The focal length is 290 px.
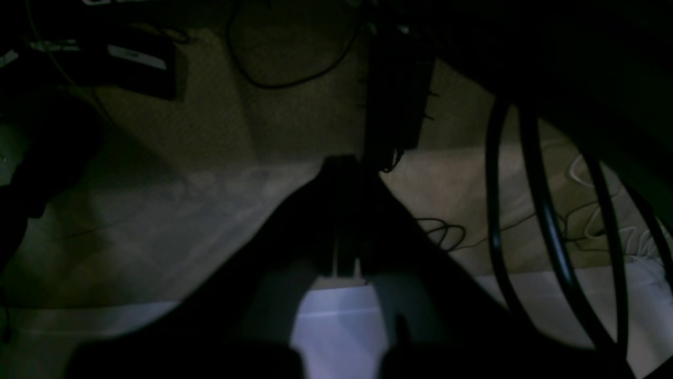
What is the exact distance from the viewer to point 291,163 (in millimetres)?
761

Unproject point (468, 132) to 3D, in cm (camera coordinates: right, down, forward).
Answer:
(32.9, -15.6, 74.6)

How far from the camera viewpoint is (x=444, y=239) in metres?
1.050

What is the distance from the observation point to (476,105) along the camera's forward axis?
694 mm

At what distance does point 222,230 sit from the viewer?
0.923 metres

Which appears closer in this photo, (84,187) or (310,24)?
(310,24)

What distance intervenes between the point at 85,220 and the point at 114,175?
24.9 centimetres

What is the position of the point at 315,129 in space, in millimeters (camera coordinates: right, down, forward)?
(-64, -152, 695)

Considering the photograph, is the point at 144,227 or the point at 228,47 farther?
the point at 144,227

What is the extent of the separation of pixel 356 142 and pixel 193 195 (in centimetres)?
49.2

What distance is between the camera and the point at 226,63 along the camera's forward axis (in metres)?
0.582

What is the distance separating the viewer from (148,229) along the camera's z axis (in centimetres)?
90.3

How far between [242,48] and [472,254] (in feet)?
3.421

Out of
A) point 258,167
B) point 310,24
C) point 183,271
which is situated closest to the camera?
point 310,24

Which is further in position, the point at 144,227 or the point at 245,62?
the point at 144,227

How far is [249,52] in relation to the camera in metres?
0.570

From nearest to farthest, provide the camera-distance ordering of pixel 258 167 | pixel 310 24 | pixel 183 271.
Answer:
pixel 310 24, pixel 258 167, pixel 183 271

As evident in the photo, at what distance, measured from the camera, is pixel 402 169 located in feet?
2.664

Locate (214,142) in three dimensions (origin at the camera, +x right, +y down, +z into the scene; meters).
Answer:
(-0.317, -0.123, 0.707)

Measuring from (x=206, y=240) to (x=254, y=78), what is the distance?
0.593 meters

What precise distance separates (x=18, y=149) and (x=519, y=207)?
1.438 meters

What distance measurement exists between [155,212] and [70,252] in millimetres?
424

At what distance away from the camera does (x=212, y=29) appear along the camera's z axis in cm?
53.7
